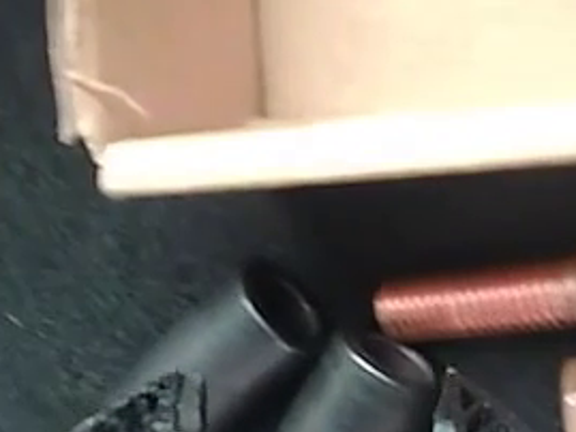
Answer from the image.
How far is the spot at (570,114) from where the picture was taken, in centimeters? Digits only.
8.6
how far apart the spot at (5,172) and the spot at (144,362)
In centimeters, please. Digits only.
4.6
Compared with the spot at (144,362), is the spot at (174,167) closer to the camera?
Yep.
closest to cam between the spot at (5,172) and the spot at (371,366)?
spot at (371,366)
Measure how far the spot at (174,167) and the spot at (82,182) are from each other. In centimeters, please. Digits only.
7.2
